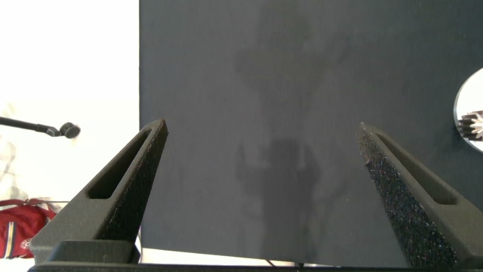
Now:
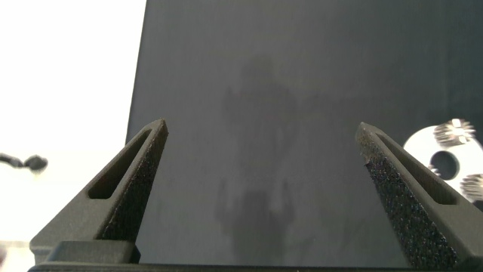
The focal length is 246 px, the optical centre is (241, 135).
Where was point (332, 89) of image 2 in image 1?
[369, 27]
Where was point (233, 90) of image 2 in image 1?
[251, 39]
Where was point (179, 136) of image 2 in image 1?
[197, 95]
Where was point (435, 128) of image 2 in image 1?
out of view
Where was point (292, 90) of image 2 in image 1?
[319, 32]
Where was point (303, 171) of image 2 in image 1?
[332, 126]
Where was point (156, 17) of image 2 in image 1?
out of view
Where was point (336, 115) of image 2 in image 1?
[373, 58]
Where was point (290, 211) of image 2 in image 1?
[319, 168]
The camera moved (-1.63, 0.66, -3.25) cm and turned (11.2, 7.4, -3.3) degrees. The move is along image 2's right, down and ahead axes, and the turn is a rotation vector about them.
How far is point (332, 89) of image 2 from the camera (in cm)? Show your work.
Match in image 1: (369, 27)
Lens distortion: small
Corrected for the turn = (369, 27) rotated by (-11.2, -7.4, 3.3) degrees = (329, 90)
Shift in x = 329 - 332 = -3 px, too small to triangulate
Estimated depth ≈ 46.7 cm
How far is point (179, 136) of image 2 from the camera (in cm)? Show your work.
Match in image 1: (197, 95)
Lens distortion: small
Corrected for the turn = (197, 95) rotated by (-11.2, -7.4, 3.3) degrees = (165, 140)
Shift in x = 165 - 179 = -14 px
Pixels from centre = 165 - 241 = -76 px
Depth = (focal length · move right - pixels from centre · move ahead) / shift = (246 · (-1.63) - (-76) · (-3.25)) / (-14) = (-400.98 - 247) / (-14) = -647.98 / (-14) = 46.3 cm
